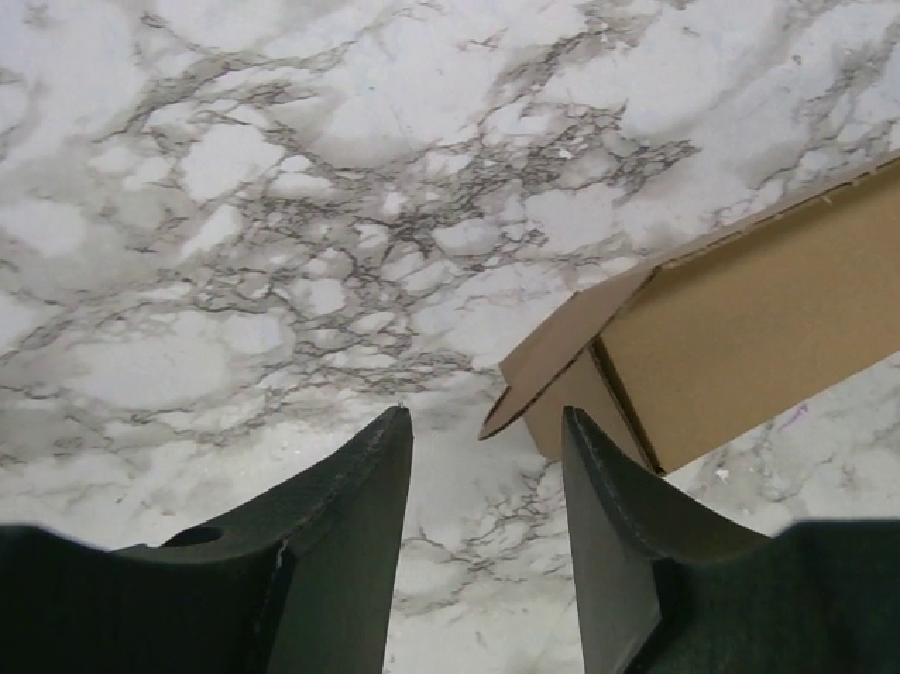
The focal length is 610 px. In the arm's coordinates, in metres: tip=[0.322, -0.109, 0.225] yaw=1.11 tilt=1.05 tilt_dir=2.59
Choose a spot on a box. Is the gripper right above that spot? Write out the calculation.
Box: at (701, 341)
Where the gripper would land: (443, 436)
Offset right in the image ≈ 0.069 m
Offset up in the image ≈ 0.024 m
Image right, in the arm's axes = (cos(yaw), sin(yaw)) = (cos(1.11), sin(1.11)) = (0.445, 0.896)
Image up, in the arm's axes = (-sin(yaw), cos(yaw)) = (-0.896, 0.445)
Move = offset right * image right + offset up * image up = 0.069 * (0.445, 0.896) + 0.024 * (-0.896, 0.445) = (0.009, 0.073) m
New position = tip + move = (0.322, -0.109) + (0.009, 0.073) = (0.331, -0.036) m
Length of the move = sqrt(0.009^2 + 0.073^2) = 0.074 m
Lined up (within 0.02 m)? 0.074 >= 0.02, so no
